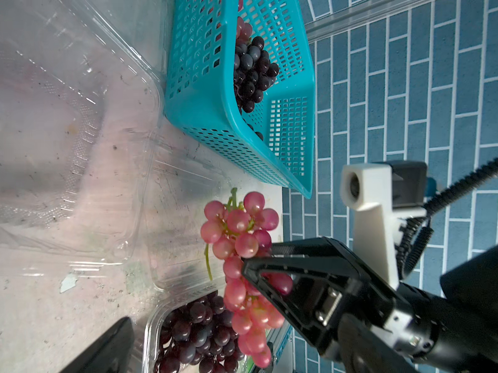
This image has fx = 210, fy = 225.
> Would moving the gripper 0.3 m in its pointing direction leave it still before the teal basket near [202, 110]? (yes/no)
No
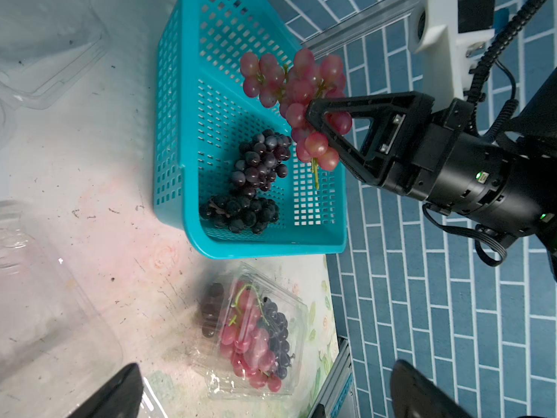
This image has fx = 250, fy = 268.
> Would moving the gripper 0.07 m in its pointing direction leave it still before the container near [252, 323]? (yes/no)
Yes
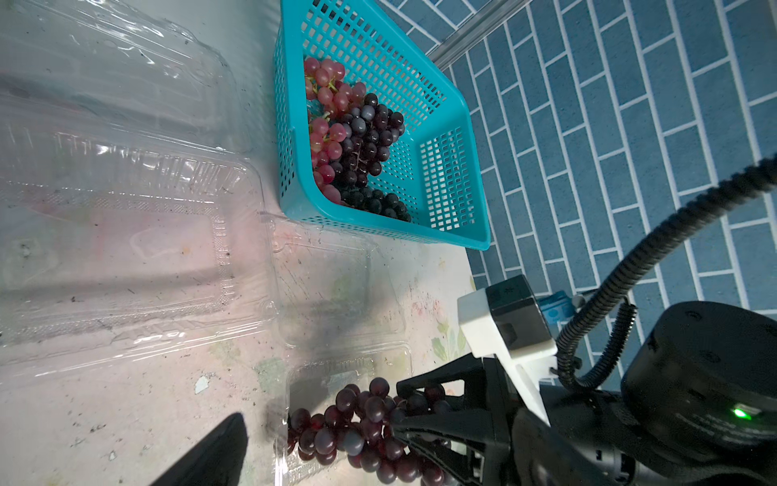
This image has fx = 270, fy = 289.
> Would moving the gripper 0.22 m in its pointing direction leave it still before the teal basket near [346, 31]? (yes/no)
Yes
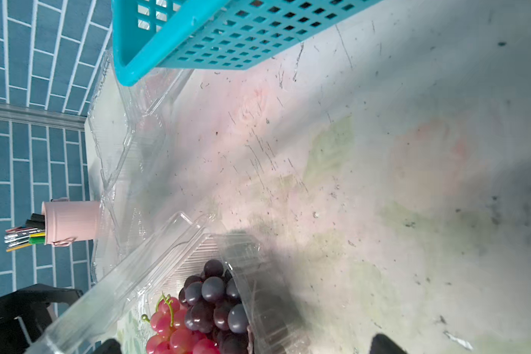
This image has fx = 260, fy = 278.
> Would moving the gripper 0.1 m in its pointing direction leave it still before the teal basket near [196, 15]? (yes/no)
No
